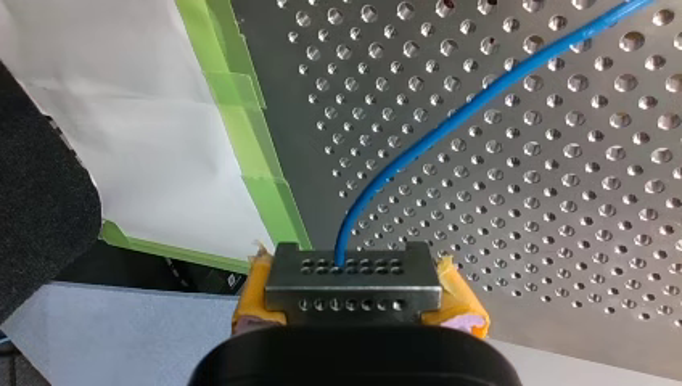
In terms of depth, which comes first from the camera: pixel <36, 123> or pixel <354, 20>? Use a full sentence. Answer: Of pixel <36, 123> and pixel <354, 20>, the camera is closer to pixel <354, 20>.
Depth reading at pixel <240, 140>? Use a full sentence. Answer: From where the picture was taken, pixel <240, 140> is about 363 mm away.
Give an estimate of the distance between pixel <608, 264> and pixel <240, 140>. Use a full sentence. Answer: The direct distance between pixel <608, 264> and pixel <240, 140> works out to 263 mm.
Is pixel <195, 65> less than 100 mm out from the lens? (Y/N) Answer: N
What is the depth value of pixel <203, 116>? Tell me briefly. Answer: Measured from the camera, pixel <203, 116> is 365 mm away.
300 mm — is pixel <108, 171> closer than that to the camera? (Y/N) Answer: N
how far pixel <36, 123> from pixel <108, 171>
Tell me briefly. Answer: distance from pixel <36, 123> to pixel <108, 171> is roughly 90 mm
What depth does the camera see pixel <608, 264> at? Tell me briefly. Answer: Judging by eye, pixel <608, 264> is 299 mm from the camera.
